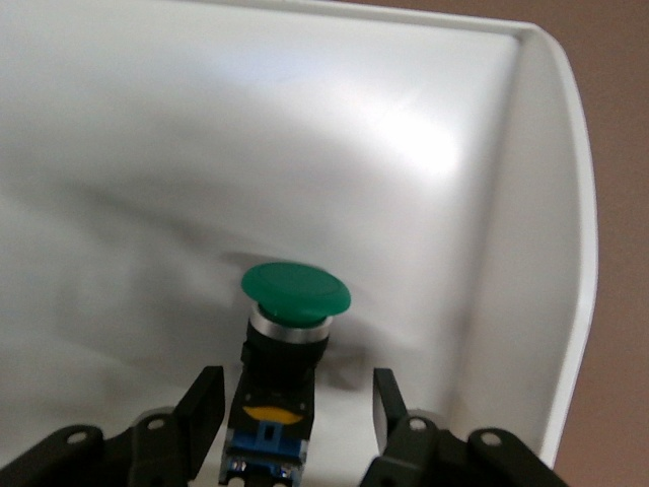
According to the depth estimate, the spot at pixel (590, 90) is 21.6 centimetres from the camera.
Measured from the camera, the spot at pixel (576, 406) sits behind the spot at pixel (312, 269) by 11.4 centimetres.
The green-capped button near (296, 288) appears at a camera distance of 14.2 centimetres.
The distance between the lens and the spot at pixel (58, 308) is 16.2 centimetres.
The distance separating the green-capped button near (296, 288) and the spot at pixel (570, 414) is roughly 24.8 centimetres.
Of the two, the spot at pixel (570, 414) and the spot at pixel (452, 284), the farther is the spot at pixel (570, 414).
